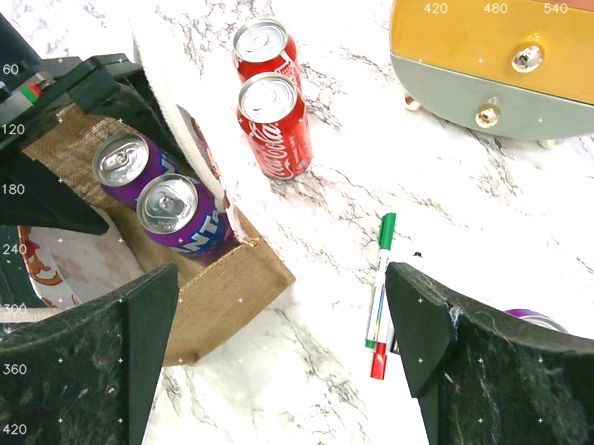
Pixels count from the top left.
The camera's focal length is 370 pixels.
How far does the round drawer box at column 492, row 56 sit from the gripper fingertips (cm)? 28.0
